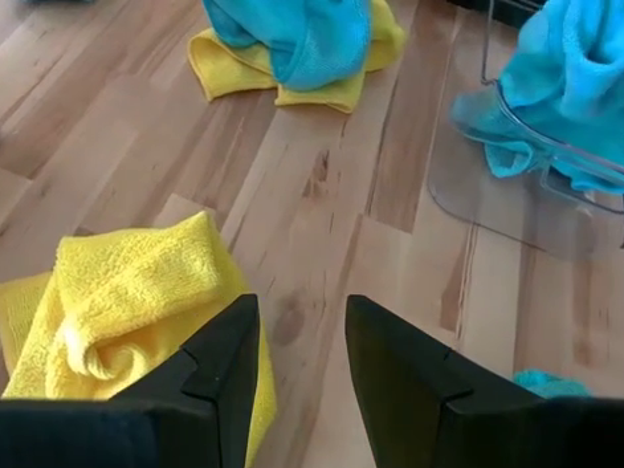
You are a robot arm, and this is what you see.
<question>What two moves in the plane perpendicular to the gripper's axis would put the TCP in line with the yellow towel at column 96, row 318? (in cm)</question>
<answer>9.3 left and 5.0 down</answer>
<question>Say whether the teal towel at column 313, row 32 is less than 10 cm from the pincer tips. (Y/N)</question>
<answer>N</answer>
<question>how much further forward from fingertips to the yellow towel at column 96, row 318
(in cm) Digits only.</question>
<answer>8.4</answer>
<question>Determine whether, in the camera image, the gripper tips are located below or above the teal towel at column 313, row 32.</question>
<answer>below</answer>
